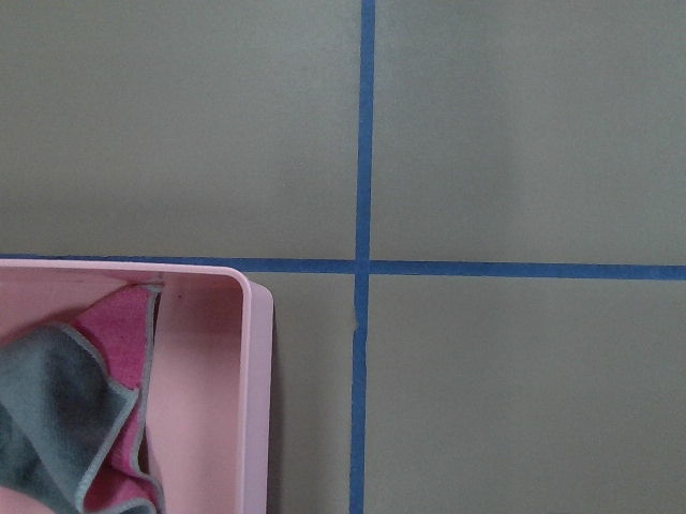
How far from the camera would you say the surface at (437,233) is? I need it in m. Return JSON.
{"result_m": 0.357}
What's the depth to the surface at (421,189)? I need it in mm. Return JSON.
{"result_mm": 359}
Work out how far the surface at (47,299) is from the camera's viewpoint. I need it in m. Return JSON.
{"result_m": 0.371}
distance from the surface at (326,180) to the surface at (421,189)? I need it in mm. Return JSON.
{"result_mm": 70}
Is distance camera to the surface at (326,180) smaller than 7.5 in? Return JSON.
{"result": false}
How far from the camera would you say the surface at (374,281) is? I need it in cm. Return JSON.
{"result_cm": 35.7}
